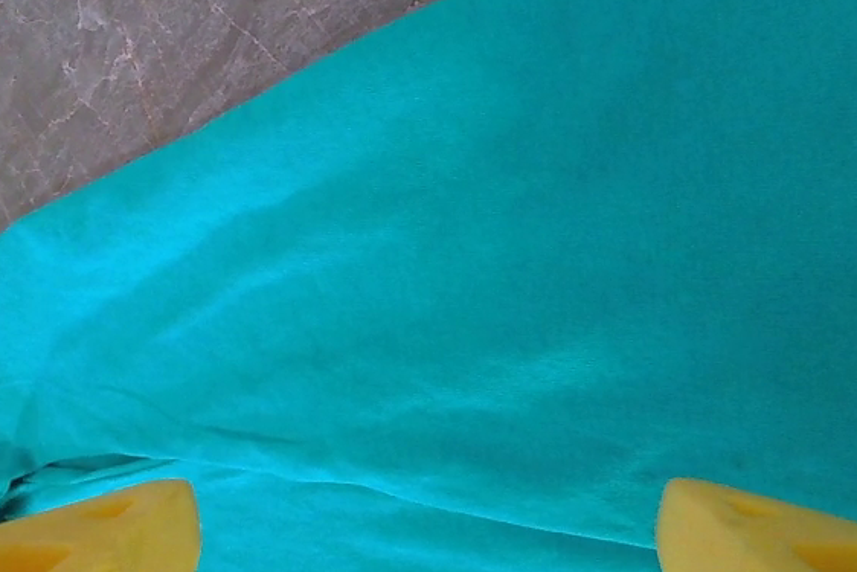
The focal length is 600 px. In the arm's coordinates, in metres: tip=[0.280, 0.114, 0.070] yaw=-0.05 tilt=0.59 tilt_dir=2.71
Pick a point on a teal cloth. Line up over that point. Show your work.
Teal cloth: pixel (557, 250)
Spot straight below the gripper: (546, 391)
Error right in the picture ≈ 0.000 m
Error up in the picture ≈ 0.032 m
Picture right, in the arm's axes = (cos(yaw), sin(yaw)) = (cos(-0.05), sin(-0.05)) = (0.999, -0.050)
Picture up, in the arm's axes = (-sin(yaw), cos(yaw)) = (0.050, 0.999)
Move = error right × picture right + error up × picture up = 0.000 × (0.999, -0.050) + 0.032 × (0.050, 0.999) = (0.002, 0.032) m
Goal = tip + move = (0.280, 0.114) + (0.002, 0.032) = (0.282, 0.146) m
Length of the move = √(0.002² + 0.032²) = 0.032 m
Lined up before moving (within 0.02 m)? 0.032 ≥ 0.02, so no
